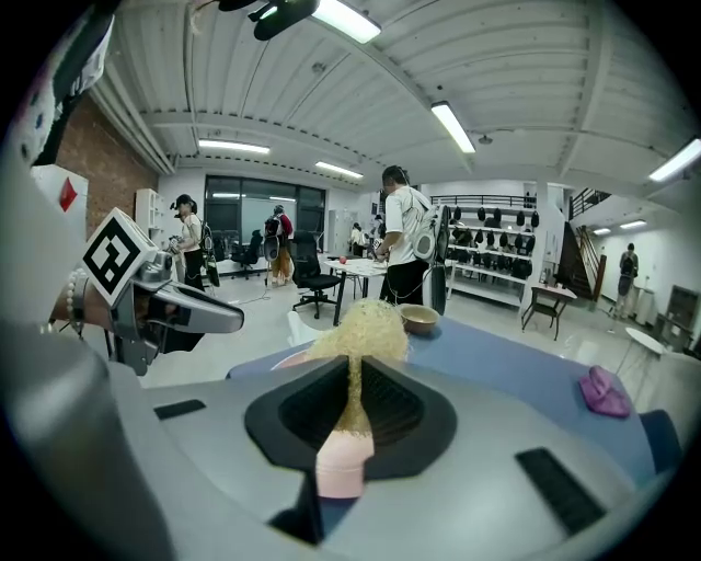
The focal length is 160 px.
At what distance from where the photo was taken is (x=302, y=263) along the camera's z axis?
2.094m

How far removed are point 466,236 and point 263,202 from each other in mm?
4875

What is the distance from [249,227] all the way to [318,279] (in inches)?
122.83

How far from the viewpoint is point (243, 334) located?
152.7 cm

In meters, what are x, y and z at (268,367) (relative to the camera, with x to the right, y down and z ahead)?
(-0.170, 0.182, 0.275)

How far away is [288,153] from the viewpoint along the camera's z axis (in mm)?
3021

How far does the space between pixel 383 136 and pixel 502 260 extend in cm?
298.2

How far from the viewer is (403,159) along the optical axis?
10.089 ft

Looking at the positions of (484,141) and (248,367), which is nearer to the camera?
(248,367)

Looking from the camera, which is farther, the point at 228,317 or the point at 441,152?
the point at 441,152

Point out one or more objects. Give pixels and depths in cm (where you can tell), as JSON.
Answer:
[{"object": "plate", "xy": [342, 466]}, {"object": "sponge", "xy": [363, 330], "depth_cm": 12.0}]

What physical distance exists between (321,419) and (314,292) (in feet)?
7.195

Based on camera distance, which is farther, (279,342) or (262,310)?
(262,310)

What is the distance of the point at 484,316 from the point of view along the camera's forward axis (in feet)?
6.994

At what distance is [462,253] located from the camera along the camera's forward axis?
2.862 m

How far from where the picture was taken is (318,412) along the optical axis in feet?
0.234

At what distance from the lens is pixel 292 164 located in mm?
3615

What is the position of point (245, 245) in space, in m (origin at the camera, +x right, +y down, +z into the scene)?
(-2.823, -0.729, 3.737)
